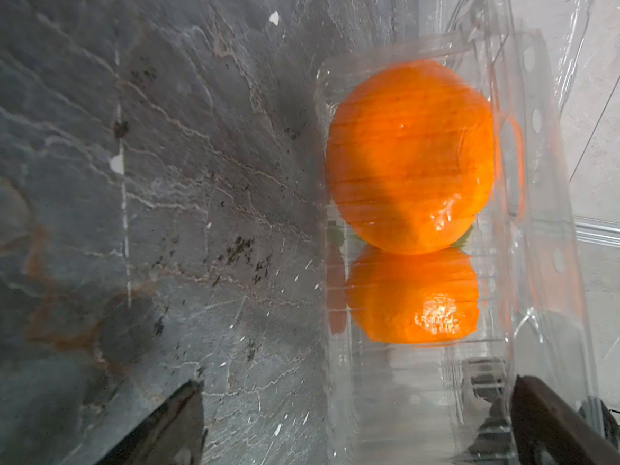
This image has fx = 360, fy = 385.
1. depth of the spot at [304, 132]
Roughly 6.5 inches from the viewpoint.
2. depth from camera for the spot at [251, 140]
Roughly 5.2 inches from the viewpoint.
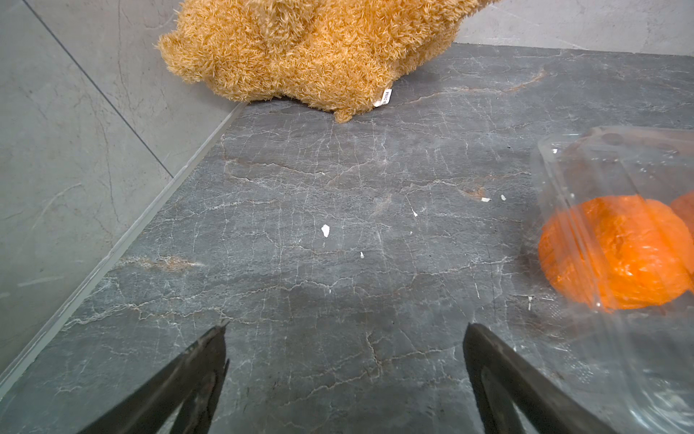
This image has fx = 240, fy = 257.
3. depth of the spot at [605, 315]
Roughly 5.6 inches from the viewpoint.
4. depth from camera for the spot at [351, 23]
Roughly 7.6 inches from the viewpoint.
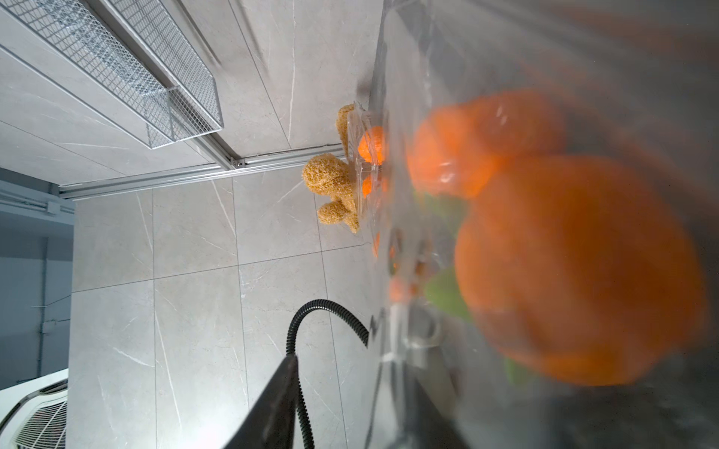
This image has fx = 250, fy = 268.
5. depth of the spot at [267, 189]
Roughly 30.8 inches from the viewpoint.
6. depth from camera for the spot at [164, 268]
Roughly 29.5 inches from the viewpoint.
